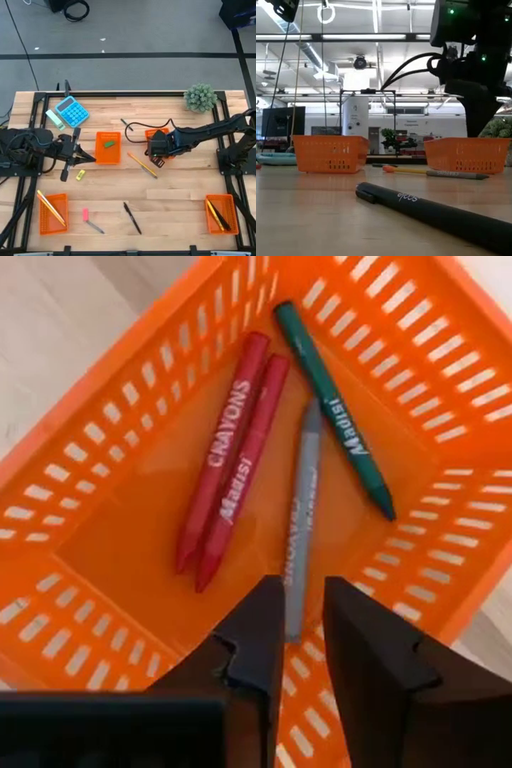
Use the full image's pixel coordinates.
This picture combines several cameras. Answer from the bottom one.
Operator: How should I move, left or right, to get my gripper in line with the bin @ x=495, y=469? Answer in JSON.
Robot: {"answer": "right"}
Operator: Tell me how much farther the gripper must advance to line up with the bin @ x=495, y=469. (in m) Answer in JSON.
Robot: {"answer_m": 0.059}
